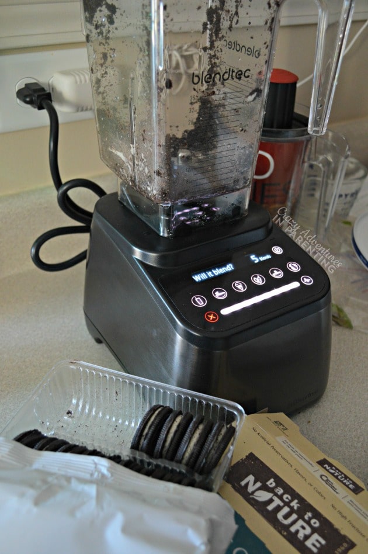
1. What's the camera depth reading for the black electrical plug at x=33, y=95? A rough figure will do.
From the lens, the black electrical plug at x=33, y=95 is about 85 centimetres away.
2. Does the spot at pixel x=313, y=173 lie farther from the camera than the blender control panel at x=246, y=284? Answer yes or no.
yes
3. Would you say the spot at pixel x=290, y=342 lies more than 200 centimetres from where the camera is? Answer yes or no.
no
4. the depth at the oreo cookie at x=153, y=430? A rough figure will do.
The estimated depth of the oreo cookie at x=153, y=430 from the camera is 66 centimetres.
5. Can you tell me whether the spot at pixel x=14, y=146 or the blender base at x=187, y=306 is closer to the camera?
Out of the spot at pixel x=14, y=146 and the blender base at x=187, y=306, closest to the camera is the blender base at x=187, y=306.
6. Please report the distance between the lens and the spot at pixel x=304, y=30. A rough figure will do.
From the lens, the spot at pixel x=304, y=30 is about 104 centimetres away.
